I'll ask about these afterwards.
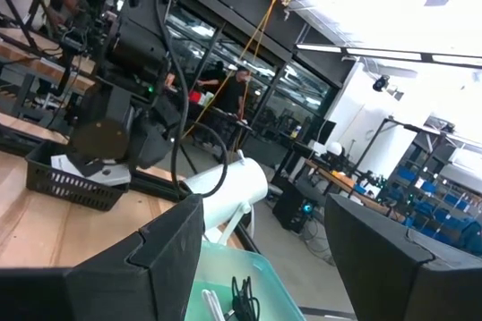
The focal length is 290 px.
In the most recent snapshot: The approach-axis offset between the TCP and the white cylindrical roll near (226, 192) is 0.37 metres.
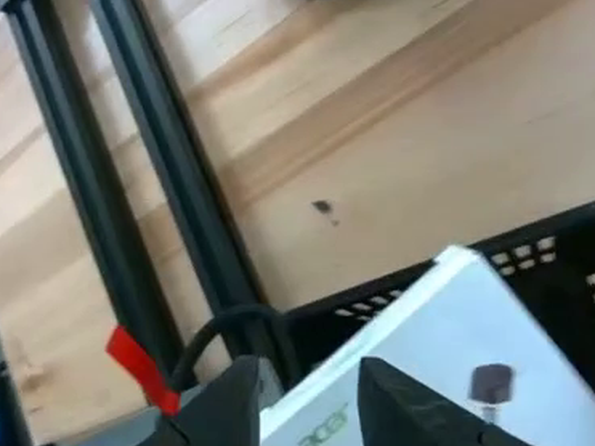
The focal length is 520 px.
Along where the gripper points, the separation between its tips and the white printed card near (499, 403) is 0.06 metres.
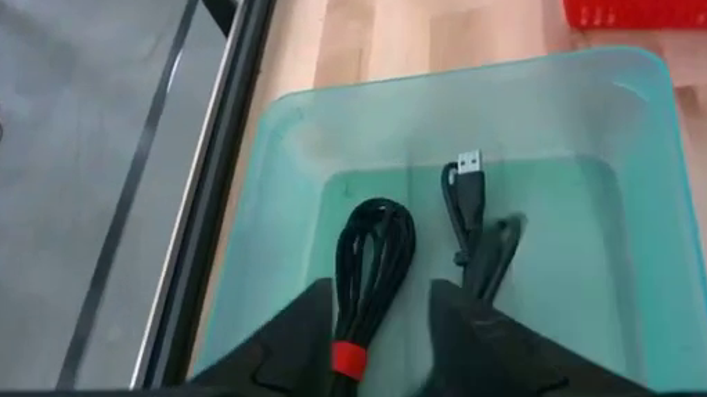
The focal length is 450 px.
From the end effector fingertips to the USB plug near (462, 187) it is 0.16 metres.
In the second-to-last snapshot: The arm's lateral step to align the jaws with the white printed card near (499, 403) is 0.07 metres to the right.
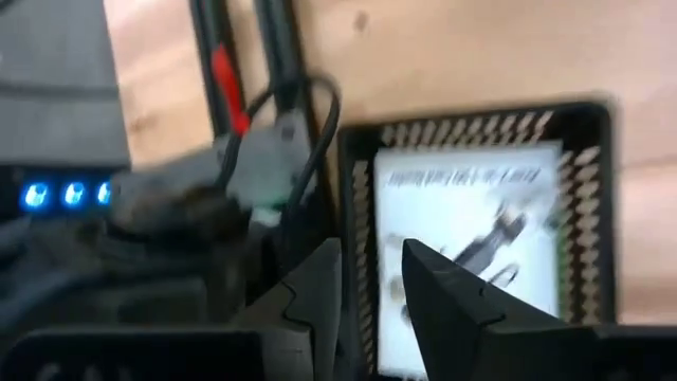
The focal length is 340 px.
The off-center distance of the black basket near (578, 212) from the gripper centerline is 0.12 metres to the right.
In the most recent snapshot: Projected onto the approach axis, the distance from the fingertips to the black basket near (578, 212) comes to 0.08 metres.
